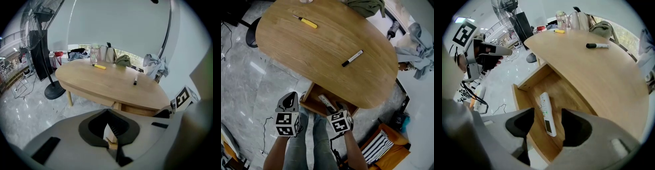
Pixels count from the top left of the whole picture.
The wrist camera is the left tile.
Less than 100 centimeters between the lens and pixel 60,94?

Yes

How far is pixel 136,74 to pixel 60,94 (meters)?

Approximately 0.980 meters

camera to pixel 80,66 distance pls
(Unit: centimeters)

Approximately 35.7 centimeters

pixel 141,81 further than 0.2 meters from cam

Yes

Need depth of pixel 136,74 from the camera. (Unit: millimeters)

Approximately 445 millimeters

